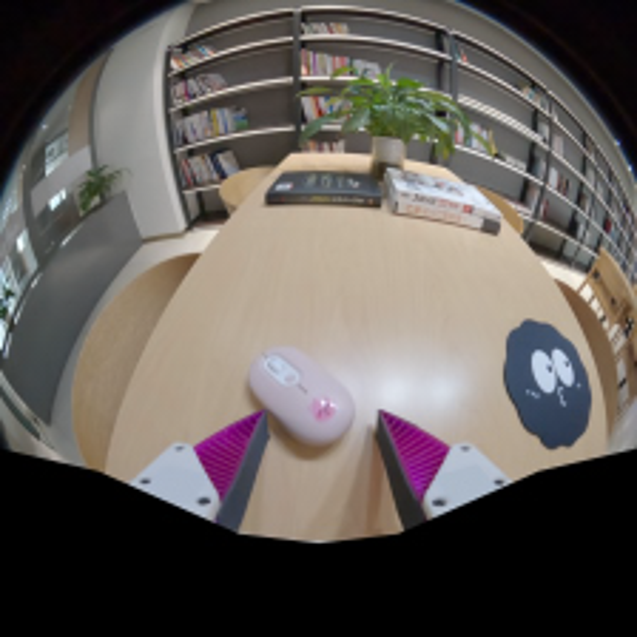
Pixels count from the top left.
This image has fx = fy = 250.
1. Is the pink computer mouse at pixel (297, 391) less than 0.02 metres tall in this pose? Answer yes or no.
No.
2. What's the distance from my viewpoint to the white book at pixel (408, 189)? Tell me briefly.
The distance from the camera to the white book at pixel (408, 189) is 0.438 metres.
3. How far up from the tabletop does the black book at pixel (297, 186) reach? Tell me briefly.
In this pose, the height of the black book at pixel (297, 186) is 0.031 metres.
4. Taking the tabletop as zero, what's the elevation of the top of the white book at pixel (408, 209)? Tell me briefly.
The top of the white book at pixel (408, 209) is 0.028 metres above the tabletop.
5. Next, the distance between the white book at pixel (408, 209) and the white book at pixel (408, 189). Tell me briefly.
The white book at pixel (408, 209) and the white book at pixel (408, 189) are 0.045 metres apart.
